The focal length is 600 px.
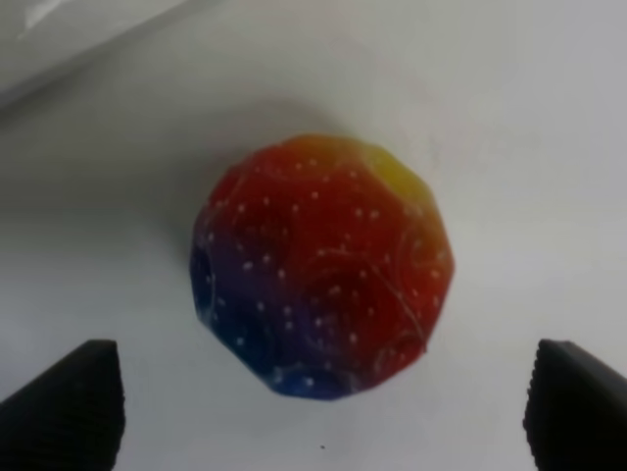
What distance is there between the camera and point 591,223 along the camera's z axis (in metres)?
0.202

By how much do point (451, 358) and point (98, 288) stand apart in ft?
0.388

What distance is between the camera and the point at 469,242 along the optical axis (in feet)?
0.650

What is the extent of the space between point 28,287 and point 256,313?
9.5cm

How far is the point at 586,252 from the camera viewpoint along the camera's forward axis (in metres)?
0.204

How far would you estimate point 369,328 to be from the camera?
0.123 m

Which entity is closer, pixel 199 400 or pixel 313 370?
pixel 313 370

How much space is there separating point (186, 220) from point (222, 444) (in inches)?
3.04

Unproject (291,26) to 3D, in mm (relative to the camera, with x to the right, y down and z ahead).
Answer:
(-7, -62, 178)

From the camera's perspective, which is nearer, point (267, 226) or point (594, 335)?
point (267, 226)

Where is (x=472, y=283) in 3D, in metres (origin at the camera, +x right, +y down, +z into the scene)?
(0.053, 0.016, 0.201)

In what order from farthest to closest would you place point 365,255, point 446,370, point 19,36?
point 446,370 > point 19,36 > point 365,255

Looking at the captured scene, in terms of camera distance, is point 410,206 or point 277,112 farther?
point 277,112

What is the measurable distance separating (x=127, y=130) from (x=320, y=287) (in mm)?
90

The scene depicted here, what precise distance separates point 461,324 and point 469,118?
6.9 centimetres

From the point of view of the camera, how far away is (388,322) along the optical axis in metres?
0.125

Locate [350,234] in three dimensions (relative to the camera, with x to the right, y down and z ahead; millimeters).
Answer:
(7, 0, 124)

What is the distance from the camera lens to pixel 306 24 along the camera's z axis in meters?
0.178

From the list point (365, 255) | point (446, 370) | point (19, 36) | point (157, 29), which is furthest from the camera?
point (446, 370)

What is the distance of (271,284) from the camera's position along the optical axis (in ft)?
0.401

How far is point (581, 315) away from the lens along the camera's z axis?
0.209 meters

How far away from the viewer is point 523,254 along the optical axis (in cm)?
20.1

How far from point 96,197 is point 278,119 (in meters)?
0.059
